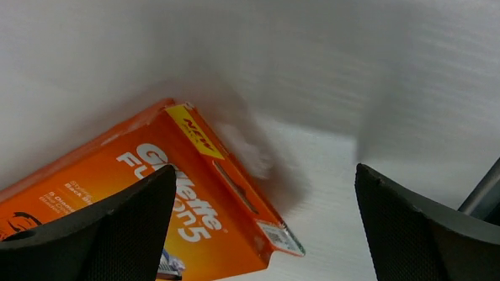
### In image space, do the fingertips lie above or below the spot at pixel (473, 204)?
above

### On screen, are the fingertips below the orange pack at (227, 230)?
no

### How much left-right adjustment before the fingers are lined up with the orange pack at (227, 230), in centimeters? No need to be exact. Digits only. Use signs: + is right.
-2

